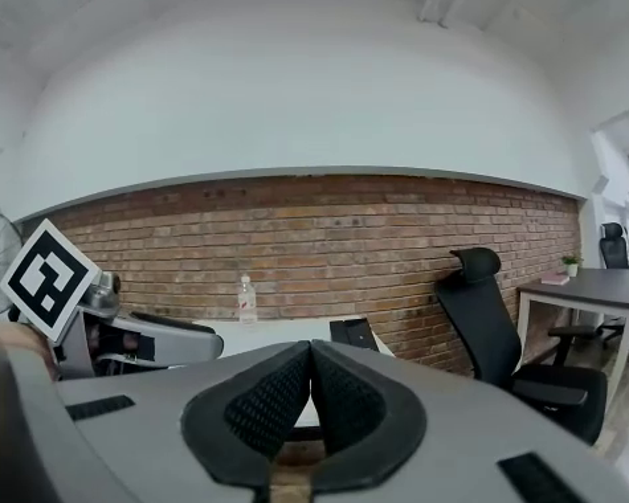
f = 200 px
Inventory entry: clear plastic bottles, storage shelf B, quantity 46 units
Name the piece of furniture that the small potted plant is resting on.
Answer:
The dark-topped desk
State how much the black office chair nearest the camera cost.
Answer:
Can't tell from the photo
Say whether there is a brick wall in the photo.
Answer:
Yes, there is a brick wall in the photo.
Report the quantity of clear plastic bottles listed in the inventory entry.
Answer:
The entry lists 46 units.
For this image, determine the depth of the point at column 350, row 332. (in cm) No need to be exact. Just the number.
Answer:
56
